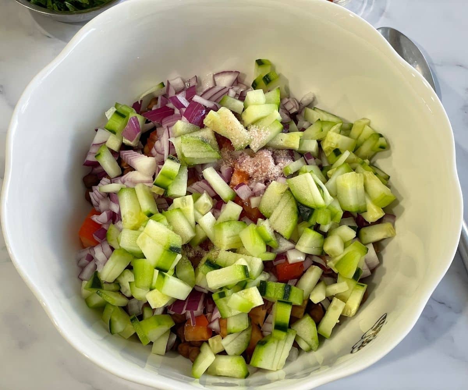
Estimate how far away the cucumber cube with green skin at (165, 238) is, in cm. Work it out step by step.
Edges: (146, 224), (181, 247)
Real size ≈ 2.2 cm
Apparent size = √((181 − 146)² + (247 − 224)²) = 42 px
Focal length ≈ 460 px
Depth = focal length × real size ÷ apparent size = 460 × 2.2 ÷ 42 = 24.1 cm
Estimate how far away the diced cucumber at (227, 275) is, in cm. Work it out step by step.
Edges: (207, 283), (248, 270)
Real size ≈ 2.2 cm
Apparent size = √((248 − 207)² + (283 − 270)²) = 43 px
Depth = focal length × real size ÷ apparent size = 460 × 2.2 ÷ 43 = 23.5 cm
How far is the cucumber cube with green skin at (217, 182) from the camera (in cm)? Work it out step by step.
Edges: (204, 169), (232, 200)
Real size ≈ 2.4 cm
Apparent size = √((232 − 204)² + (200 − 169)²) = 42 px
Depth = focal length × real size ÷ apparent size = 460 × 2.4 ÷ 42 = 26.3 cm
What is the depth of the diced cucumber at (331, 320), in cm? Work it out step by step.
Edges: (341, 300), (322, 336)
Real size ≈ 2.2 cm
Apparent size = √((341 − 322)² + (336 − 300)²) = 41 px
Depth = focal length × real size ÷ apparent size = 460 × 2.2 ÷ 41 = 24.7 cm
